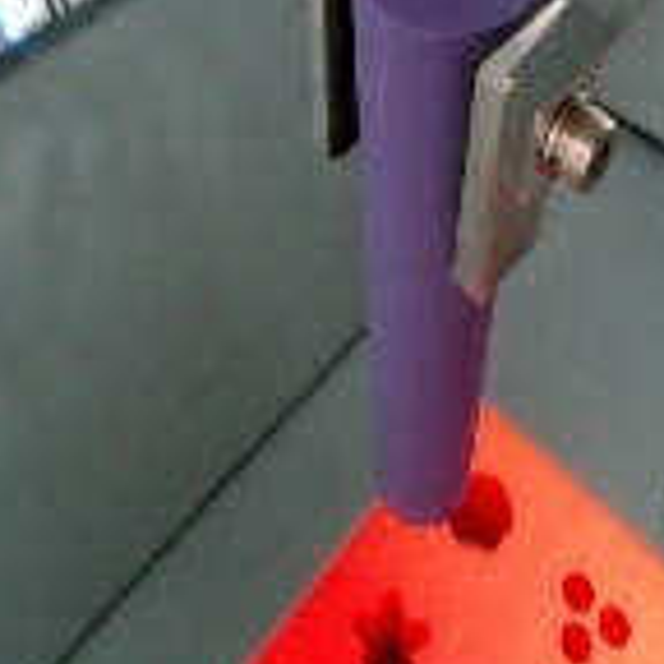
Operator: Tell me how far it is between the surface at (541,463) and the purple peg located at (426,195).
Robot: 0.257 m
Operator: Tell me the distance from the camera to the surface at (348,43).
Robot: 0.149 m
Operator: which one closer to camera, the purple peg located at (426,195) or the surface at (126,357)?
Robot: the purple peg located at (426,195)
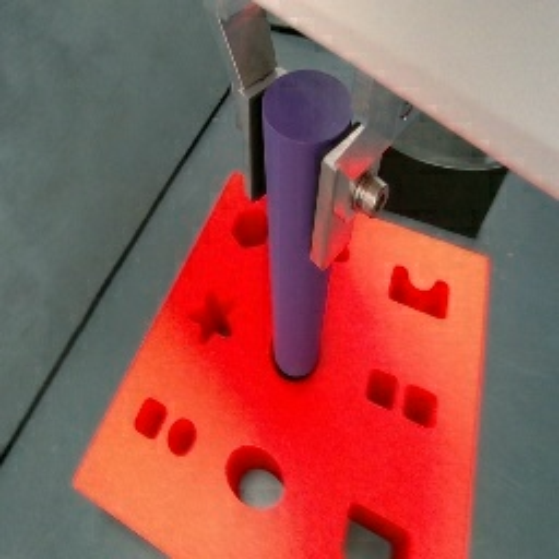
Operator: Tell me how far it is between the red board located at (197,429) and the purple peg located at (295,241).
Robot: 0.127 m
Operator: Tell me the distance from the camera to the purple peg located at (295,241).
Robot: 0.155 m
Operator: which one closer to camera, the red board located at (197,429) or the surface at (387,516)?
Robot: the surface at (387,516)
